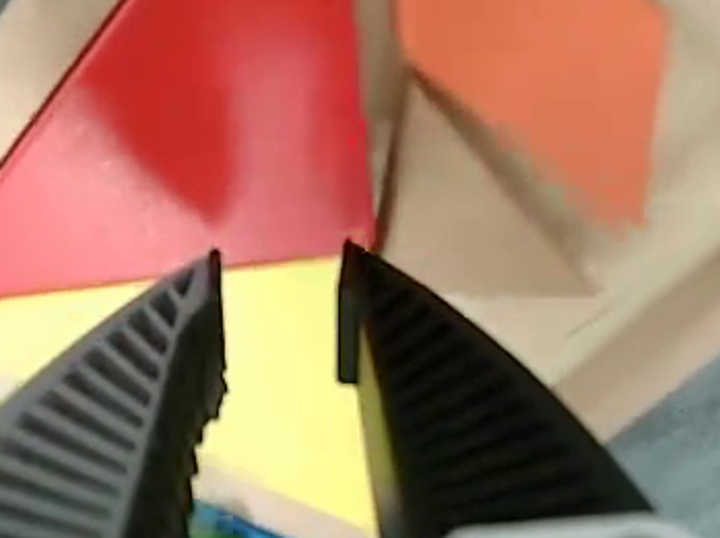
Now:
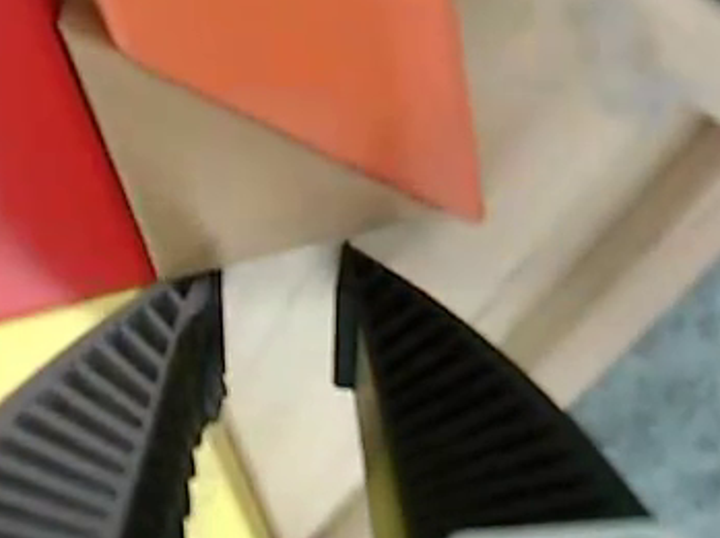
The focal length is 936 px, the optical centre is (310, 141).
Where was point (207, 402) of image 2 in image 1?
on the gripper
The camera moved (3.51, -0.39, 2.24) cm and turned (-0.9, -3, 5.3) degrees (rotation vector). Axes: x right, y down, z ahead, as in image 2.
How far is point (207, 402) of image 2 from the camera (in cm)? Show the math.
Match in image 1: it moves with the camera, so can't triangulate
Estimated depth ≈ 11.3 cm
